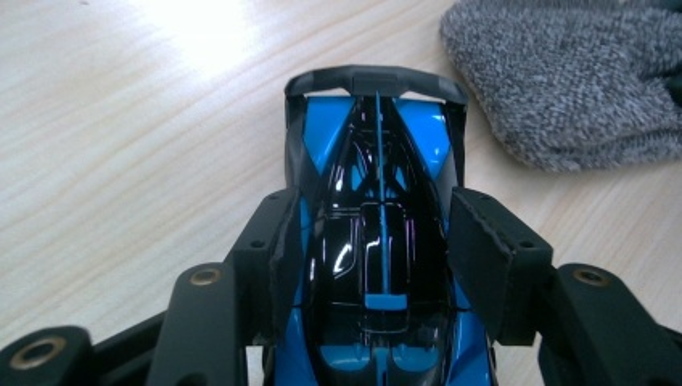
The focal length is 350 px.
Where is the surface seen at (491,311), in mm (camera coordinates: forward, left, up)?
(72, -31, -24)

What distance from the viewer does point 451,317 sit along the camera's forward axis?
93mm

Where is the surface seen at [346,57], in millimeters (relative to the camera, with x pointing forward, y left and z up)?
(184, -3, 72)

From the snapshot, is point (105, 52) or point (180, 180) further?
point (105, 52)

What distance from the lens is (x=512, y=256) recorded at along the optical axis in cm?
6.6

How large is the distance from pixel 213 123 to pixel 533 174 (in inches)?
5.81

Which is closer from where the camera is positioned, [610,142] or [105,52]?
[610,142]

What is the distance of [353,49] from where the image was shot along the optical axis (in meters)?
0.19

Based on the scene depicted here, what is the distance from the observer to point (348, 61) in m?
0.18

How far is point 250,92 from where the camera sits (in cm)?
16.9

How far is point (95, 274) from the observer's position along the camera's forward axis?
12.7 cm

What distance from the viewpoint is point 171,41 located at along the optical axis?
18.2 centimetres

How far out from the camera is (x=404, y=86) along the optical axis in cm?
13.3

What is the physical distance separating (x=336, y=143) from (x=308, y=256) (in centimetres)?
4.8

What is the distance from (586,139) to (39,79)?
245 mm

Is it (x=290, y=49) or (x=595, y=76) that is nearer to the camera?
(x=595, y=76)

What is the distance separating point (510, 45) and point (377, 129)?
7.9 cm
